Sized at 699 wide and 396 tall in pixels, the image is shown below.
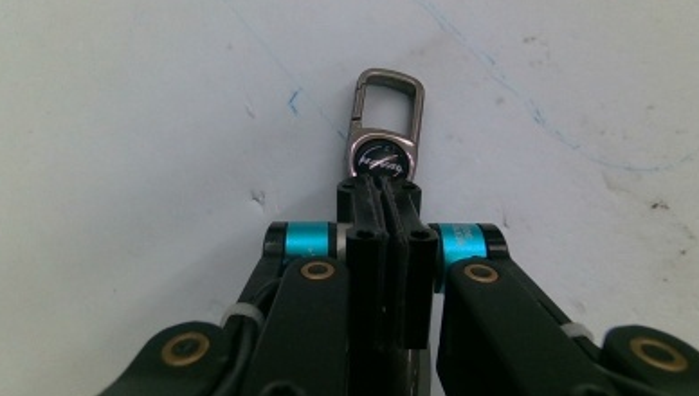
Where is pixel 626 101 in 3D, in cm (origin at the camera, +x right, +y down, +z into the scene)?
(9.0, -3.2, 12.9)

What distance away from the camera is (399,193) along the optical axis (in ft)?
0.30

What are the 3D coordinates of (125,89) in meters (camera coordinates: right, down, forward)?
(-0.073, -0.036, 0.124)

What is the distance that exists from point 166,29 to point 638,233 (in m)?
0.16

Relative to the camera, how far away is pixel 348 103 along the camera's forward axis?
0.12 metres

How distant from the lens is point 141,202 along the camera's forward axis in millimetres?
115

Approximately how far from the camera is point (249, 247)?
113mm

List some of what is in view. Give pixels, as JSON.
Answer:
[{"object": "metal key clip", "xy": [384, 123]}]

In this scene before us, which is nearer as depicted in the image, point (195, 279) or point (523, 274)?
point (523, 274)

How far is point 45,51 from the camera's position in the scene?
126mm

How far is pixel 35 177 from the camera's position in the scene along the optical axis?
0.12 meters

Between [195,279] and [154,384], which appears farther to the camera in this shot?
[195,279]

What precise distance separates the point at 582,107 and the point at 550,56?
0.02 meters

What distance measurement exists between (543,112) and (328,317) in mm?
104

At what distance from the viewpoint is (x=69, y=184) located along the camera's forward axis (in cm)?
11.6

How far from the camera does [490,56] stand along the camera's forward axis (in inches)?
5.18

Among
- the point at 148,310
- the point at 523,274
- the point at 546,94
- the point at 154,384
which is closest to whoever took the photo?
the point at 154,384

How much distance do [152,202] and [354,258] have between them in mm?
72
